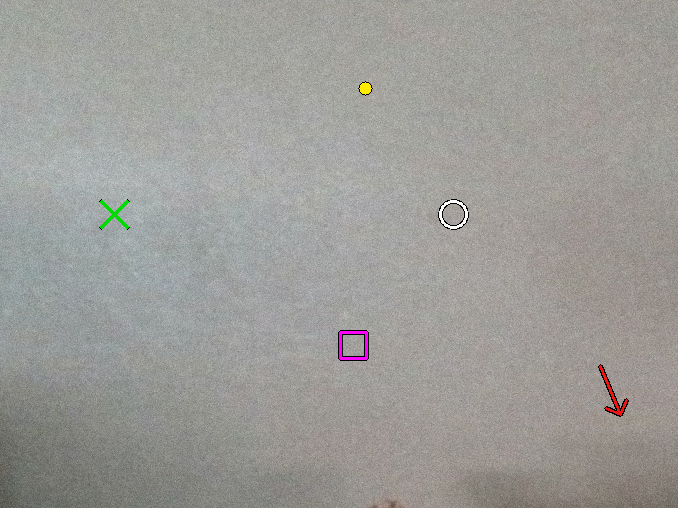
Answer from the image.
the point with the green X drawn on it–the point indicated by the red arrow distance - 0.129 m
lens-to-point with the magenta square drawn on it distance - 0.235 m
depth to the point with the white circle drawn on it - 0.228 m
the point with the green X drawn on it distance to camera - 0.251 m
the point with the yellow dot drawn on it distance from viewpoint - 0.234 m
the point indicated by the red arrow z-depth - 0.218 m
